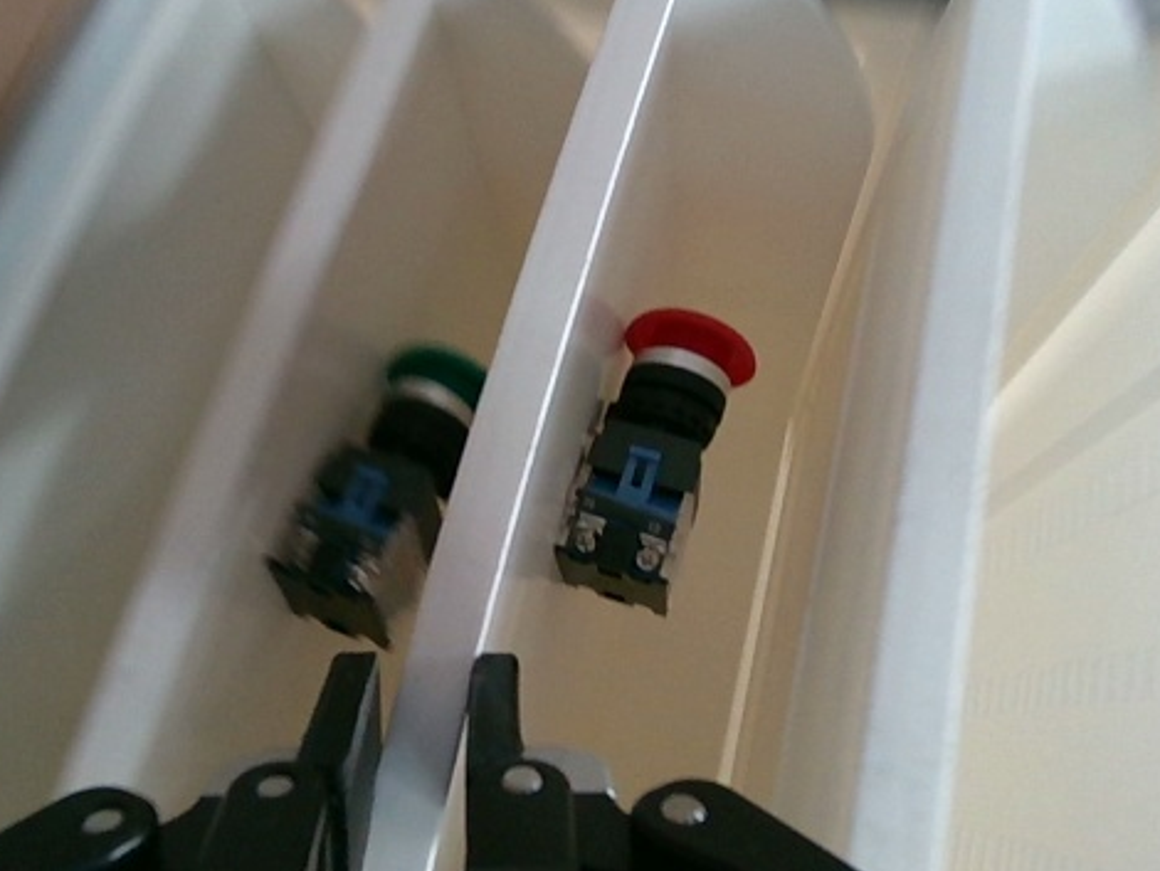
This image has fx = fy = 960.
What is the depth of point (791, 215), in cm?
26.9
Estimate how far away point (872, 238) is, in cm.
21.7
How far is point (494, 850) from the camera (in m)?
0.100
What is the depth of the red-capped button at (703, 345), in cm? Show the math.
True size ≈ 3.2 cm
Endpoints: (633, 322), (755, 362)
Size in pixels = √((755 − 633)² + (362 − 322)²) = 128 px
Depth = focal length × true size ÷ size in pixels = 960 × 3.2 ÷ 128 = 24.0 cm
